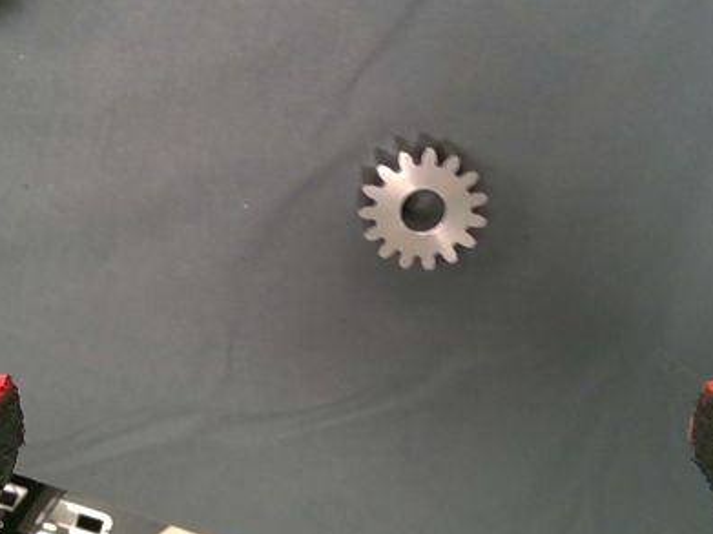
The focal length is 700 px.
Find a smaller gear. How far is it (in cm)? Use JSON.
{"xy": [423, 210], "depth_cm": 25.7}
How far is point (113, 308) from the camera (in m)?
0.283
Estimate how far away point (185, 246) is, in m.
0.272
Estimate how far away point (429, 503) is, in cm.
30.6
